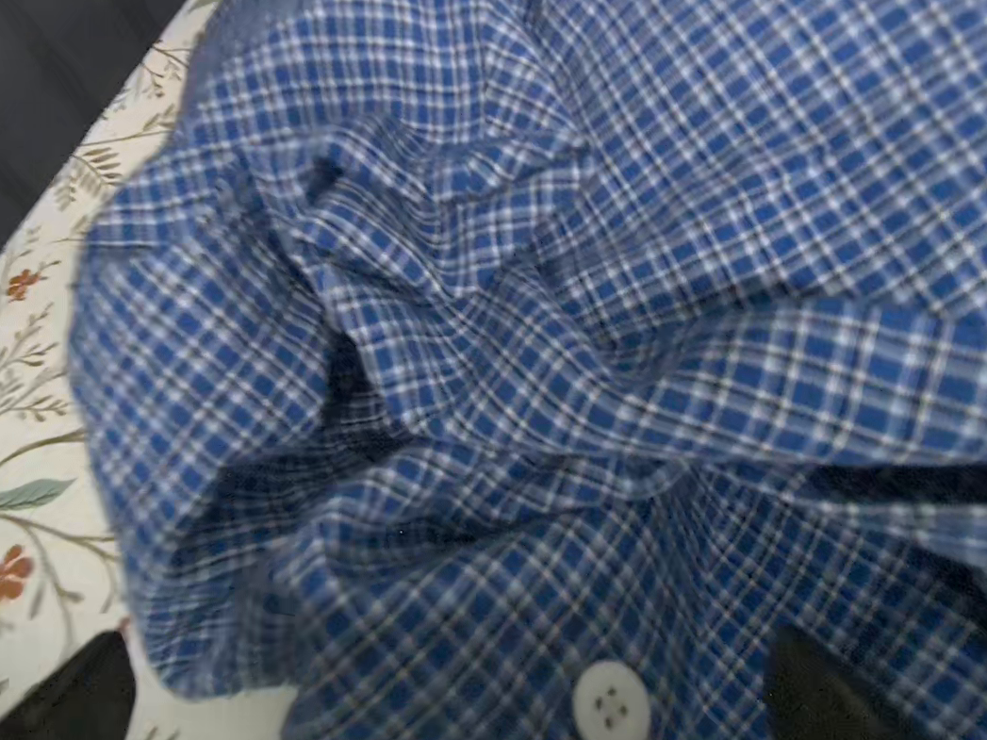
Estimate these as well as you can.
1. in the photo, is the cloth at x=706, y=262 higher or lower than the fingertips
higher
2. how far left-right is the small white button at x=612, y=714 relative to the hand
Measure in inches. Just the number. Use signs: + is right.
1
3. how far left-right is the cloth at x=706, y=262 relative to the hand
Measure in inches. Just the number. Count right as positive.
2
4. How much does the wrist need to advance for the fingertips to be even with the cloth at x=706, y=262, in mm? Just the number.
58
